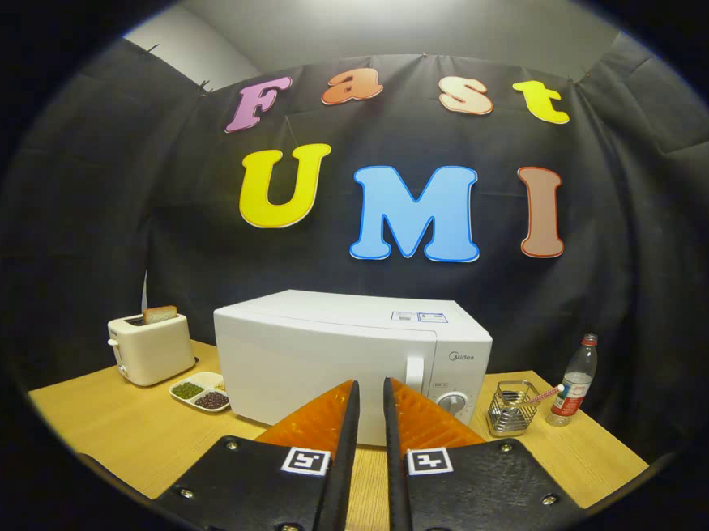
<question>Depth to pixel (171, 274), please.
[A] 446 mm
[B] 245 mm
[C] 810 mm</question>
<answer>C</answer>
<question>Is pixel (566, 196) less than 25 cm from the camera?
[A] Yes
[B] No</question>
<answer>B</answer>
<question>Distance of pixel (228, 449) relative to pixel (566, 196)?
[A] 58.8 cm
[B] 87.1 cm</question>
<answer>B</answer>
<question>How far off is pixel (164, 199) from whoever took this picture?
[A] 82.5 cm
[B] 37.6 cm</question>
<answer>A</answer>
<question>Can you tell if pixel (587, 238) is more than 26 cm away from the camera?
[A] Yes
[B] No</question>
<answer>A</answer>
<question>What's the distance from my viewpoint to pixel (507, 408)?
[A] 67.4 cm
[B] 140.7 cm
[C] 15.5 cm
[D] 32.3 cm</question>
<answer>D</answer>
